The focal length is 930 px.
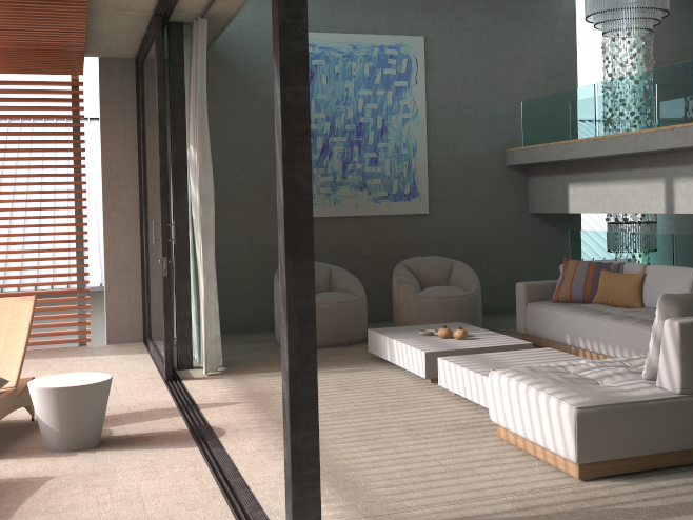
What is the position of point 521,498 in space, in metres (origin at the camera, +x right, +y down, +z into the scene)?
(0.81, 1.09, 4.29)

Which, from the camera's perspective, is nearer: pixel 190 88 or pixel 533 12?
pixel 190 88

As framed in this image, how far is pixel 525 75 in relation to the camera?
36.1 feet

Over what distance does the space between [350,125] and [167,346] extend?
3.90 metres

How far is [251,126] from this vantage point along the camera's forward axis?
10134mm

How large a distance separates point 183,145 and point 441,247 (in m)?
3.89

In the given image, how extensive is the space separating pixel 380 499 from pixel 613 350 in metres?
3.47

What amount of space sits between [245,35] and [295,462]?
7.10 meters

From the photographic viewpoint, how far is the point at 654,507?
4.08 metres

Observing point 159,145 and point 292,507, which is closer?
point 292,507

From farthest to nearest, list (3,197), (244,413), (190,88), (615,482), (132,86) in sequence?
(3,197), (132,86), (190,88), (244,413), (615,482)

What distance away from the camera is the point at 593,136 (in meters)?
9.44

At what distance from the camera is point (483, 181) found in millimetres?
10926

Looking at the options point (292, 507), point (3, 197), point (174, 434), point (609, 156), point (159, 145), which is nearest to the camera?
point (292, 507)

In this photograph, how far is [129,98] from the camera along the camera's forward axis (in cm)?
977

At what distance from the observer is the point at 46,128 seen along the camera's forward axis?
687 inches

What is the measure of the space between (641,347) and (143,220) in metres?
4.99

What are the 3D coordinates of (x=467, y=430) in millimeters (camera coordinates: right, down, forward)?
(723, 1014, 5593)

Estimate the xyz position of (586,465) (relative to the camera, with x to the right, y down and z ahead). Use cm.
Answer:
(116, 99, 449)

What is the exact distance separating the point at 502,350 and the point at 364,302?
7.76 feet

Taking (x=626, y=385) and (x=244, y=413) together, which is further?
(x=244, y=413)

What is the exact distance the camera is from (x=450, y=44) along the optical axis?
10719 millimetres

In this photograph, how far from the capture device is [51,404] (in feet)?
18.0
